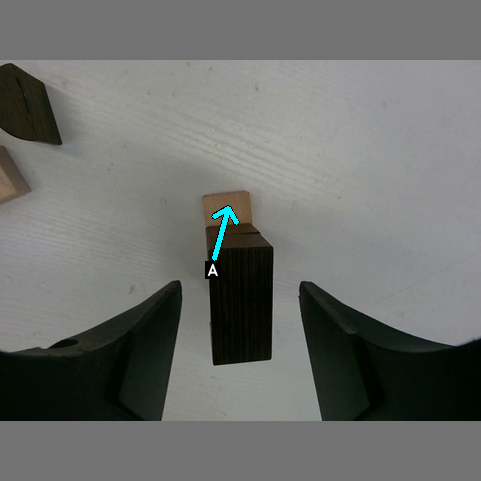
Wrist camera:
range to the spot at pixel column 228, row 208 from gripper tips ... 5 cm.
